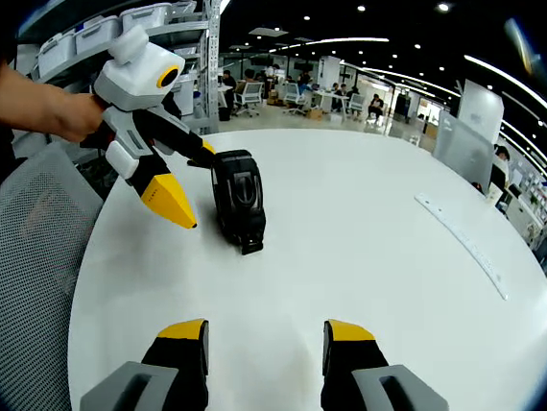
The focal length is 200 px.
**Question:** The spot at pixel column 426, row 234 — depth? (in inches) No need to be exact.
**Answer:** 10 inches

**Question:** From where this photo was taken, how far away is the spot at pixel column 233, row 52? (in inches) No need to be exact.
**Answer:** 183 inches

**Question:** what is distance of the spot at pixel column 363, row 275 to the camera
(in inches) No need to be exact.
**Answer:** 8 inches

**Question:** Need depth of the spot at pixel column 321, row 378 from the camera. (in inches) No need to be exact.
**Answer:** 4 inches

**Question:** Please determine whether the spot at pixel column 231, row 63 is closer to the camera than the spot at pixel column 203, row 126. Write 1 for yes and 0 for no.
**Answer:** 0

